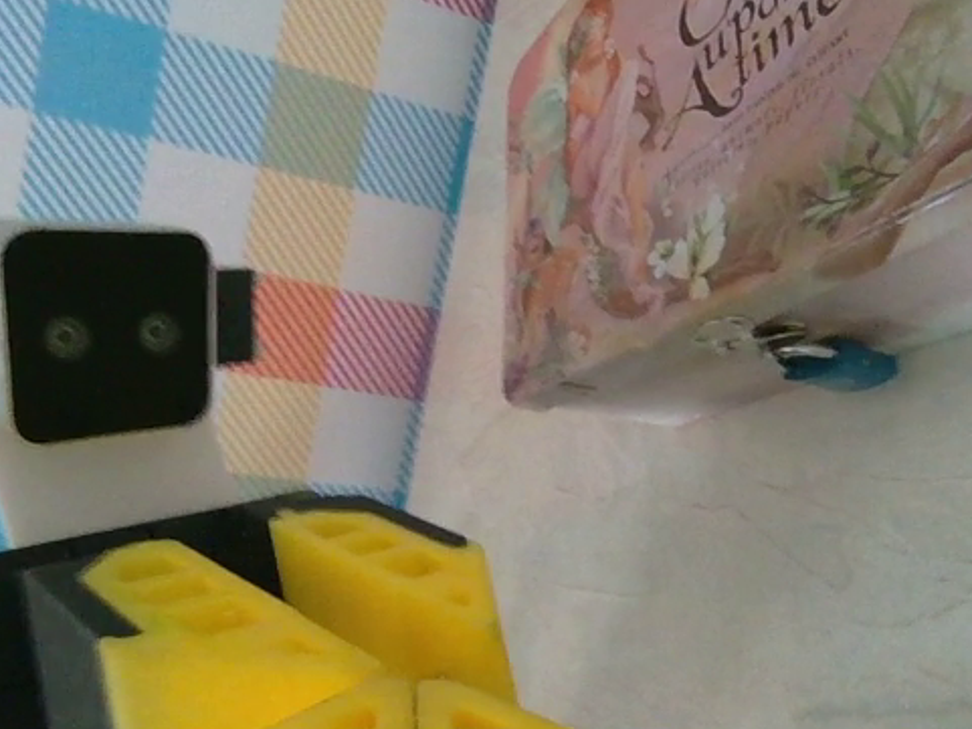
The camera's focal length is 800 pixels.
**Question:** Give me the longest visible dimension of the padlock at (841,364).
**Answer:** About 0.036 m

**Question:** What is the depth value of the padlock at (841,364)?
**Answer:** About 0.251 m

